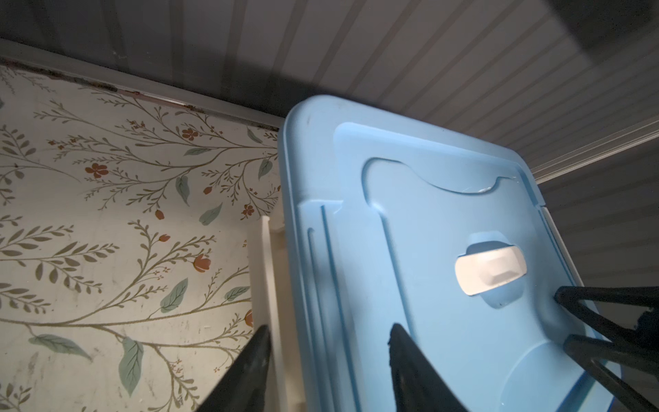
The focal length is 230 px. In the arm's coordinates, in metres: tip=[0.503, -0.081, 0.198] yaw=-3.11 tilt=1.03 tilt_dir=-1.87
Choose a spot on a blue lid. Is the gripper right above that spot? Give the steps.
Blue lid: at (403, 195)
Going straight down, the gripper lands at: (322, 339)
Gap right in the image: about 0.058 m
Gap up in the image: about 0.078 m
Image right, in the arm's axes = (cos(yaw), sin(yaw)) = (cos(-3.11), sin(-3.11)) = (-1.000, -0.032)
Image up, in the arm's axes = (-sin(yaw), cos(yaw)) = (0.032, -1.000)
Move = gap right * image right + gap up * image up = 0.058 * (-1.000, -0.032) + 0.078 * (0.032, -1.000) = (-0.056, -0.080) m
Target = tip + move = (0.503, -0.081) + (-0.056, -0.080) = (0.447, -0.161) m
Length of the move = sqrt((-0.056)^2 + (-0.080)^2) = 0.098 m
Lined up (within 0.02 m)? 0.098 >= 0.02, so no
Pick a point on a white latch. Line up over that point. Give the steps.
White latch: at (488, 269)
Going straight down, the gripper lands at: (322, 339)
Gap right in the image: about 0.138 m
Gap up in the image: about 0.041 m
Image right, in the arm's axes = (cos(yaw), sin(yaw)) = (cos(-3.11), sin(-3.11)) = (-1.000, -0.032)
Image up, in the arm's axes = (-sin(yaw), cos(yaw)) = (0.032, -1.000)
Move = gap right * image right + gap up * image up = 0.138 * (-1.000, -0.032) + 0.041 * (0.032, -1.000) = (-0.137, -0.045) m
Target = tip + move = (0.503, -0.081) + (-0.137, -0.045) = (0.366, -0.126) m
Length of the move = sqrt((-0.137)^2 + (-0.045)^2) = 0.144 m
Lined up to begin with (within 0.02 m)? 0.144 >= 0.02, so no
